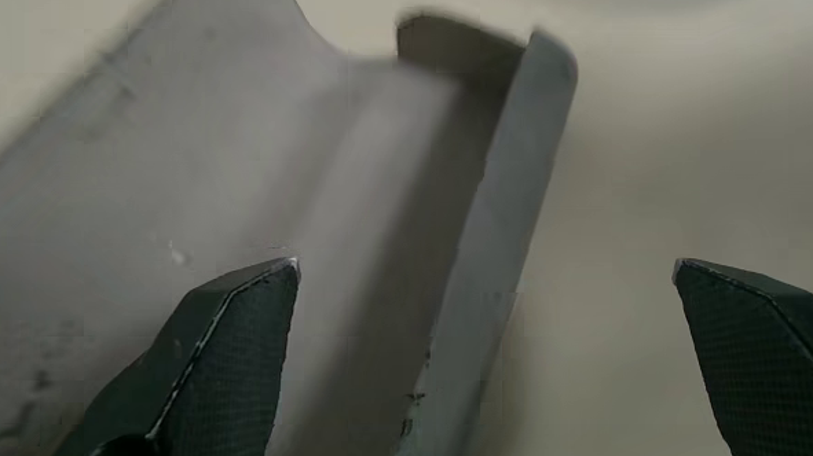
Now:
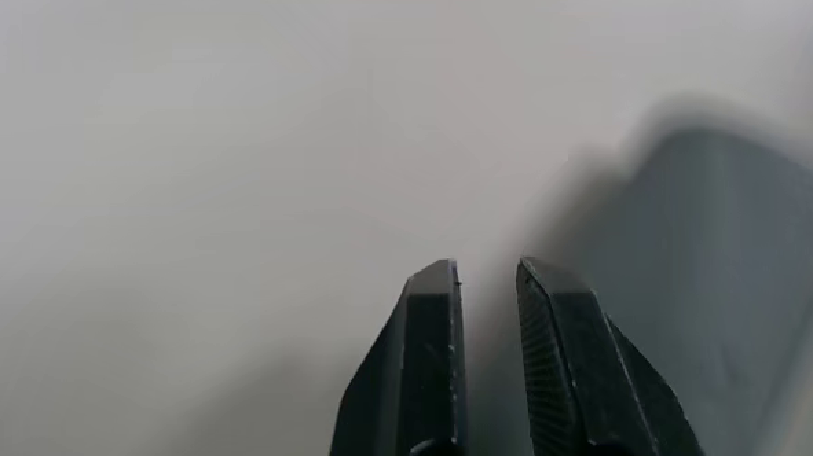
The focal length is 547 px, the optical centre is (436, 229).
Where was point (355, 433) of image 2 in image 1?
on the gripper
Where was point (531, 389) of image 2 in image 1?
on the gripper
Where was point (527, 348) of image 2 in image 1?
on the gripper
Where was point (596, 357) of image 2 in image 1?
on the gripper
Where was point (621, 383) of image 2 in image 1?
on the gripper
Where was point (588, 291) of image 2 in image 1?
on the gripper
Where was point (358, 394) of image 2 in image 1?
on the gripper
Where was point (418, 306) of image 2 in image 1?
on the gripper
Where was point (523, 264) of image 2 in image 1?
on the gripper
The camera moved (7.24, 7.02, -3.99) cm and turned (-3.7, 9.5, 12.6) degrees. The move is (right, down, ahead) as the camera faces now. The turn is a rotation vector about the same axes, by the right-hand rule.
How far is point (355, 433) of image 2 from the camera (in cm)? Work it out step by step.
Match in image 1: it moves with the camera, so can't triangulate
Estimated depth ≈ 6.2 cm
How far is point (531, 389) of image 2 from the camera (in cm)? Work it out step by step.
Match in image 1: it moves with the camera, so can't triangulate
Estimated depth ≈ 8.3 cm
